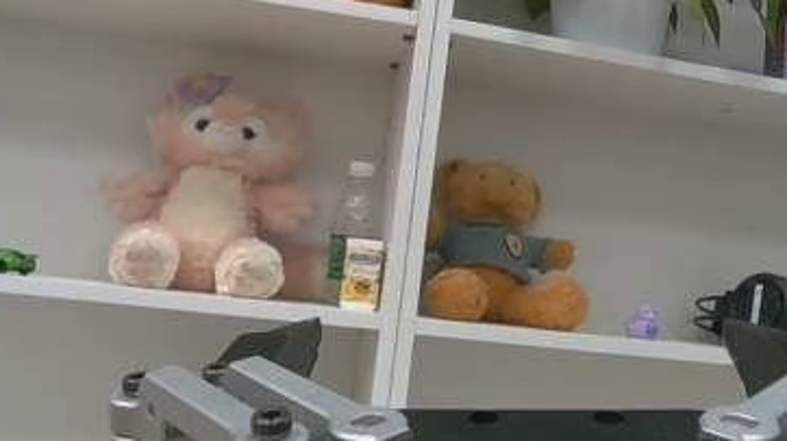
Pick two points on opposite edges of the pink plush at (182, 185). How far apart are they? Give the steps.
Real size ≈ 20.8 cm
Edge pixels: (114, 185), (296, 185)
Size in the image = 296 − 114 = 182 px
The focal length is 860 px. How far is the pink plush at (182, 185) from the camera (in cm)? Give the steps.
Distance from the camera = focal length × real size / size in the image = 860 × 20.8 / 182 = 98.3 cm
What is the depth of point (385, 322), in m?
0.924
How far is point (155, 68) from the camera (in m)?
1.131
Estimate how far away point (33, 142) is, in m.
1.086
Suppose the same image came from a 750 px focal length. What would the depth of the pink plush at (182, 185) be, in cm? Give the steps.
Distance from the camera = focal length × real size / size in the image = 750 × 20.8 / 182 = 85.7 cm
